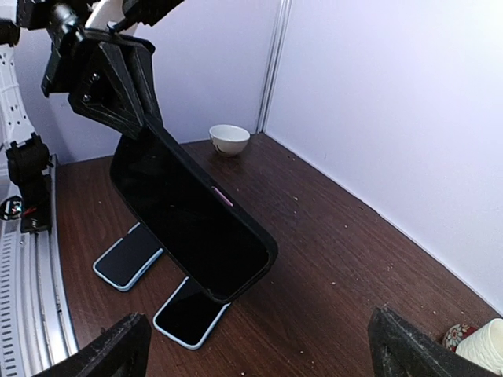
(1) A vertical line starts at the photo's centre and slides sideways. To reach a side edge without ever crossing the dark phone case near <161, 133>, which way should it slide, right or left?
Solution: Right.
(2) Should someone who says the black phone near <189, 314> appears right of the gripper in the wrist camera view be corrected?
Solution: Yes.
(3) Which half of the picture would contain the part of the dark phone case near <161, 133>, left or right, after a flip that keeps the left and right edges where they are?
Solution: Left.
